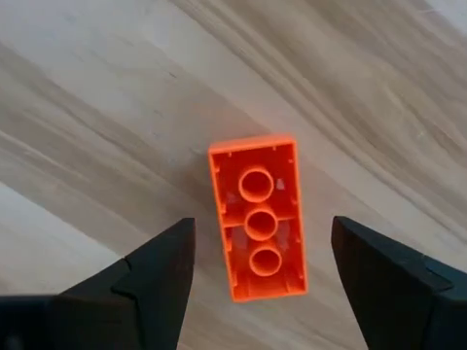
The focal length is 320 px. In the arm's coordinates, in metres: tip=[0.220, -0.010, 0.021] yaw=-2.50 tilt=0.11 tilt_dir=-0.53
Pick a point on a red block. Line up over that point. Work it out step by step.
Red block: at (258, 219)
Going straight down, the gripper lands at: (265, 215)
Error right in the image: about -0.002 m
Error up in the image: about -0.003 m
Image right, in the arm's axes = (cos(yaw), sin(yaw)) = (cos(-2.50), sin(-2.50)) = (-0.801, -0.598)
Image up, in the arm's axes = (-sin(yaw), cos(yaw)) = (0.598, -0.801)
Move = error right * image right + error up * image up = -0.002 * (-0.801, -0.598) + (-0.003) * (0.598, -0.801) = (0.000, 0.004) m
Target = tip + move = (0.220, -0.010) + (0.000, 0.004) = (0.220, -0.006) m
Length of the move = sqrt(0.000^2 + 0.004^2) = 0.004 m
Lined up to begin with (within 0.02 m)? 0.004 < 0.02, so yes
